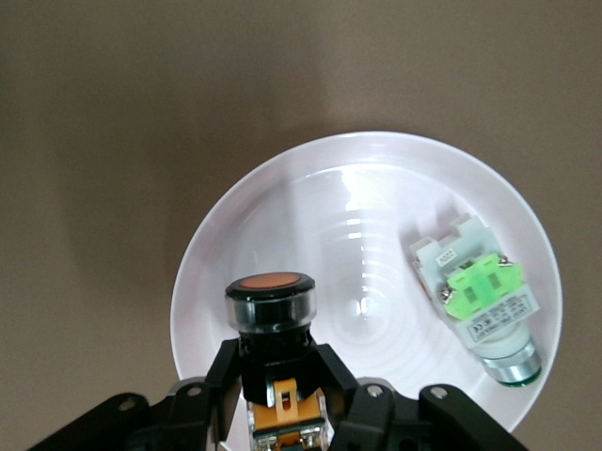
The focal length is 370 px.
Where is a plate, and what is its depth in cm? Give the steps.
Position in the image: (335, 210)
Edge pixels: (192, 239), (561, 298)
Size in pixels = √((561 − 192)² + (298 − 239)²) = 374 px
True size ≈ 17.3 cm
Depth = focal length × true size ÷ size in pixels = 370 × 17.3 ÷ 374 = 17.1 cm
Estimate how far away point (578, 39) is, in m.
0.17
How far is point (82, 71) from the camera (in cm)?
16.2
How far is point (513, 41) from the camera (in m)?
0.17
